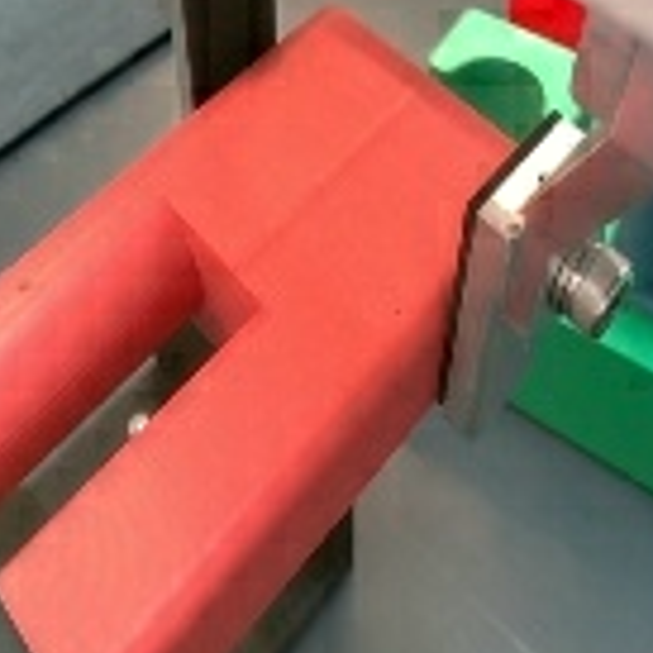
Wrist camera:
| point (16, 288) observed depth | 127 mm. |
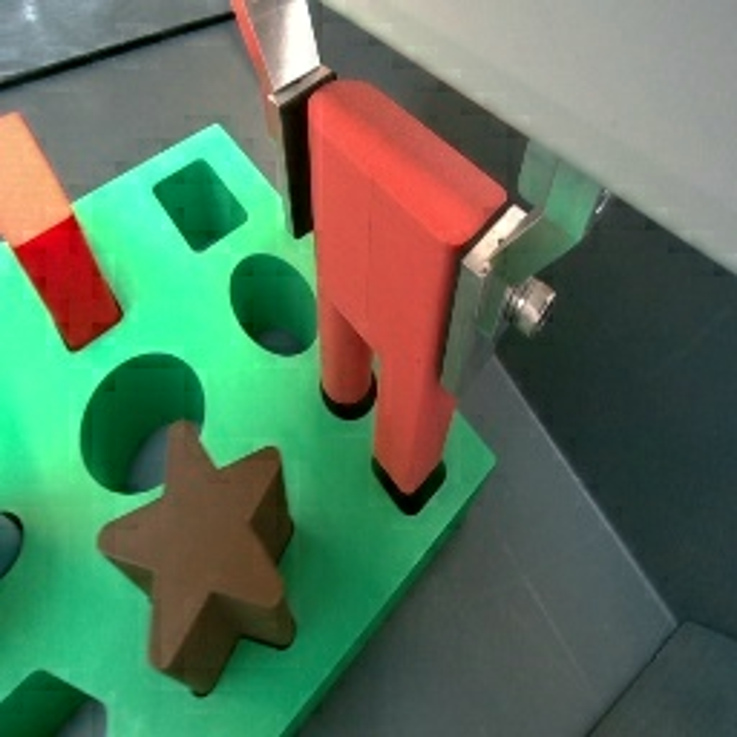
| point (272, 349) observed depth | 271 mm. |
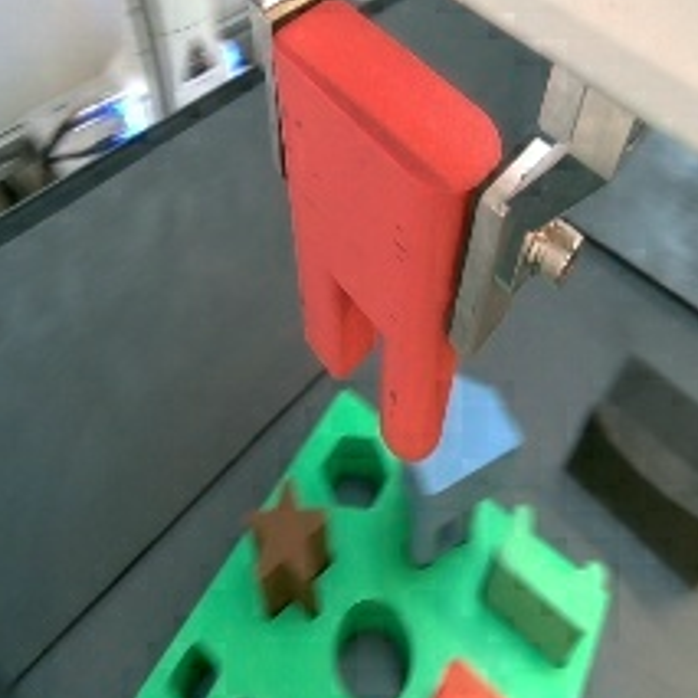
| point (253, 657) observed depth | 340 mm. |
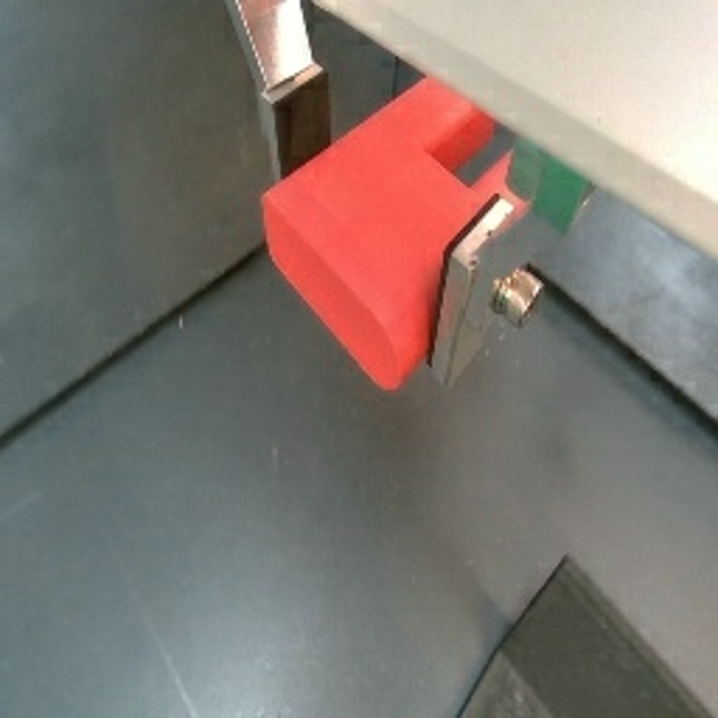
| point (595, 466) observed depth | 223 mm. |
